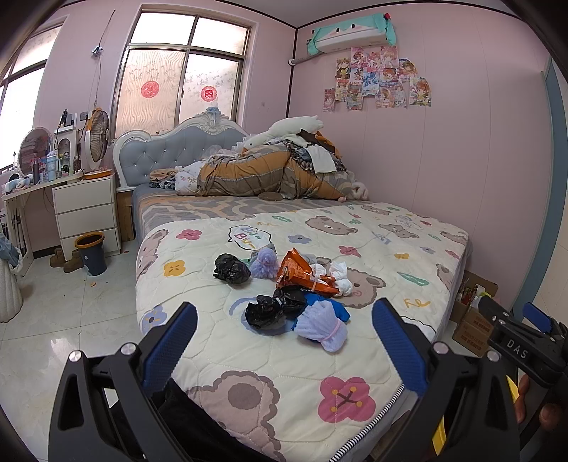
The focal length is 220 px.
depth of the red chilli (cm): no red chilli in view
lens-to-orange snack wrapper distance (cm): 41.6
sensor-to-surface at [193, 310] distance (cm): 10.6
